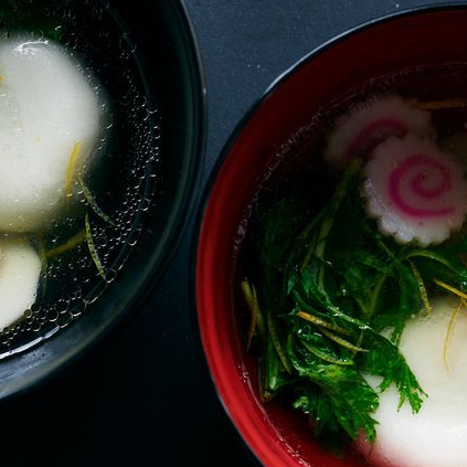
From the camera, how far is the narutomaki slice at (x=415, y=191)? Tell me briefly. The depth is 43.9 cm.
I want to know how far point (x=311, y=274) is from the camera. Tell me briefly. Its depth is about 43.5 cm.
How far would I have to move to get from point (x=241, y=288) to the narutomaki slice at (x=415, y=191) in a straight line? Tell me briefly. Estimated: 5.9 cm.
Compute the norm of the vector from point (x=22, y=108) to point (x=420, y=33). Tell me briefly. Close to 11.8 cm.
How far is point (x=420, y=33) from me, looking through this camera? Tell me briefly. 42.2 cm from the camera.
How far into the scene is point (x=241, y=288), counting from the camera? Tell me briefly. The camera is 43.3 cm from point (x=241, y=288).
